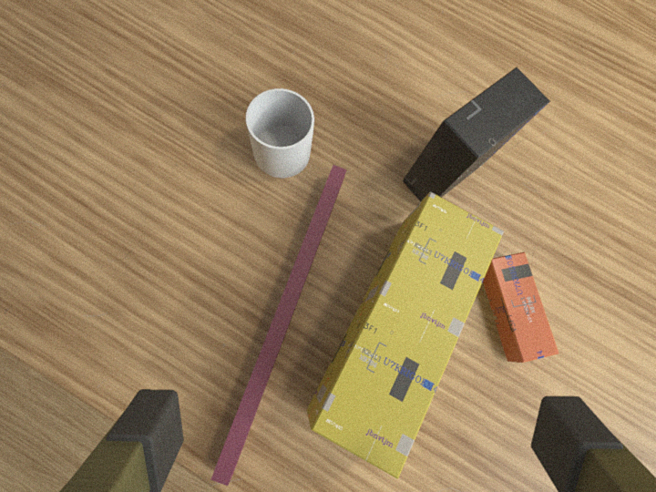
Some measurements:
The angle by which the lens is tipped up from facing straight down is 15°.
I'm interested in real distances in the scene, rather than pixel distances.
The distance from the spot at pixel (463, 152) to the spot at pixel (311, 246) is 101 millimetres.
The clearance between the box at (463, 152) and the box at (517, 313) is 50 millimetres.
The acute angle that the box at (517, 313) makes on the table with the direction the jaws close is 77°.
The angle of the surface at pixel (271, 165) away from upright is 1°.
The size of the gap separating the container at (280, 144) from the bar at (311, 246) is 18 millimetres.
